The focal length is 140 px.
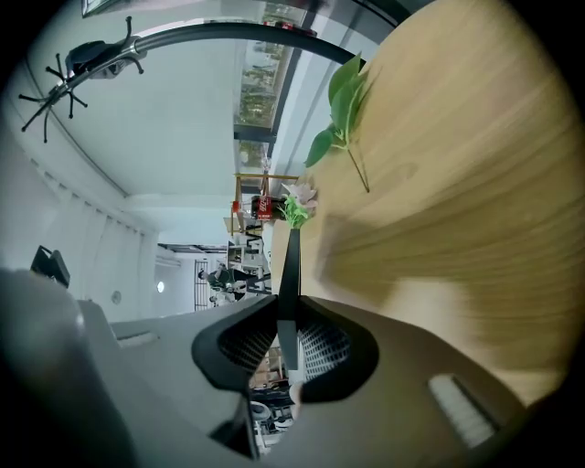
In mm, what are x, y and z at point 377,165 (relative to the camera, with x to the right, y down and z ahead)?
(86, -63, 115)

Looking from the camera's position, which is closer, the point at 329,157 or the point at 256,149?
the point at 329,157

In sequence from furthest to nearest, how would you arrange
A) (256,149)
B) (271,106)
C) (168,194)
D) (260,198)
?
(168,194) > (256,149) > (271,106) > (260,198)

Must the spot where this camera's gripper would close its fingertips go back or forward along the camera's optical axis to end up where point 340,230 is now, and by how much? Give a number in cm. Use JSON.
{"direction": "forward", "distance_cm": 7.0}

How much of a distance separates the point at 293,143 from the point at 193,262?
785.6 cm

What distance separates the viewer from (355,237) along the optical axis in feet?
0.490

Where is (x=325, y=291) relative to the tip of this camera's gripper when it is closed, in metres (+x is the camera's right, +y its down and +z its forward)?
(0.063, 0.043, 0.098)

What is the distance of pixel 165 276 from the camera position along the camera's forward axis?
5.544 meters

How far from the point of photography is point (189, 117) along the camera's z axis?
700 millimetres

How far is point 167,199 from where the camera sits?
1485mm

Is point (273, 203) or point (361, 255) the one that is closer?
point (361, 255)

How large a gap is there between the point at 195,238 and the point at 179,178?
6.461 ft

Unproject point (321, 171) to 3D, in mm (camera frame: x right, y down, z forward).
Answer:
(54, -103, 225)

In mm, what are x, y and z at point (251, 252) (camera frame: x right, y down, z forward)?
(-897, 518, 3143)

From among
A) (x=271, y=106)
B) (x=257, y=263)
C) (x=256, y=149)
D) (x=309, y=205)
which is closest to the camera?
(x=309, y=205)

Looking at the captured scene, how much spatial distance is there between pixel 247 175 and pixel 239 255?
2348mm

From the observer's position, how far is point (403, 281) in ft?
0.294

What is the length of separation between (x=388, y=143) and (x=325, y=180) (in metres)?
0.118

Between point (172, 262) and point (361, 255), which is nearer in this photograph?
point (361, 255)

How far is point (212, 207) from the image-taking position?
1650 millimetres

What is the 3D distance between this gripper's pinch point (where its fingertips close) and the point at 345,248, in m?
0.101

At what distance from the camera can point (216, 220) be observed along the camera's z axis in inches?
80.16

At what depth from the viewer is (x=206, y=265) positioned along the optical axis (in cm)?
651.2

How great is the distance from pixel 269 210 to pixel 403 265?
27.8cm

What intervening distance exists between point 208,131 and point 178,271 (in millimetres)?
7956

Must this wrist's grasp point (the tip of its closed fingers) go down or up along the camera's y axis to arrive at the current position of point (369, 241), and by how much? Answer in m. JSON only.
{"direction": "up", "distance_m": 0.042}

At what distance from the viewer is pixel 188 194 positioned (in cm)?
158.1
